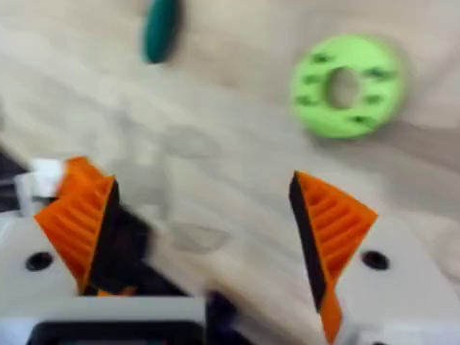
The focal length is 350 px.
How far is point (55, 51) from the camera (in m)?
0.593
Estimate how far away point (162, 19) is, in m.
0.405
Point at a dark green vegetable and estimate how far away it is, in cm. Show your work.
Location: (162, 19)
Opposite edges: (145, 27), (176, 34)
Size in the image = √((176 − 145)² + (34 − 27)²) = 32 px
Actual size ≈ 3.8 cm
Depth = focal length × actual size / size in the image = 350 × 3.8 / 32 = 41.6 cm
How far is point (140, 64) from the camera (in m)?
0.477
